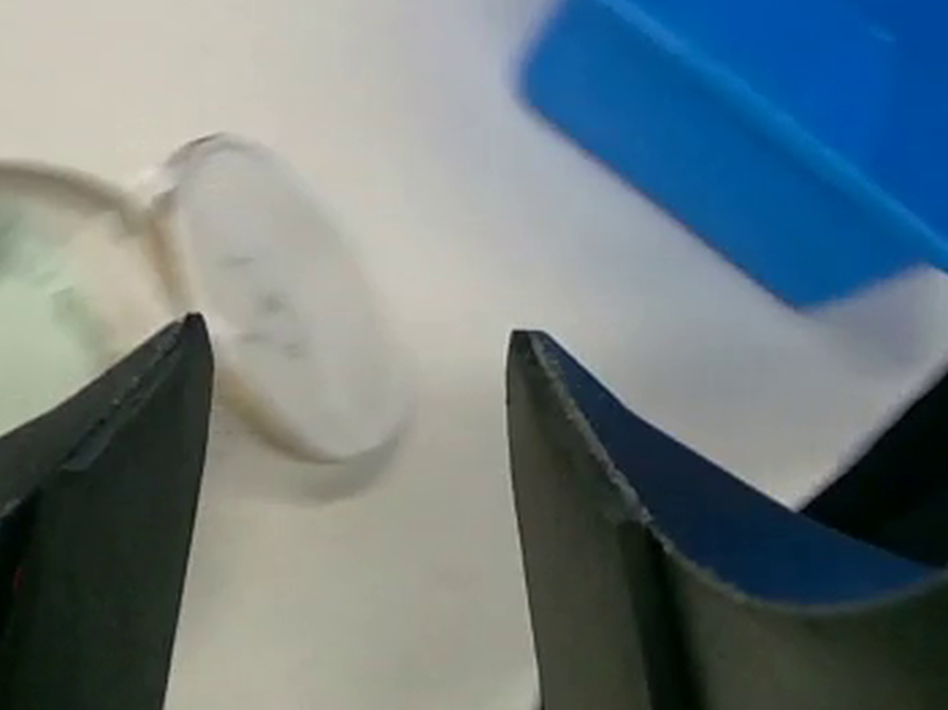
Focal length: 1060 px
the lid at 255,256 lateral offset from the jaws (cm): 6.5 left
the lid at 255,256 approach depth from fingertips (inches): 8.8
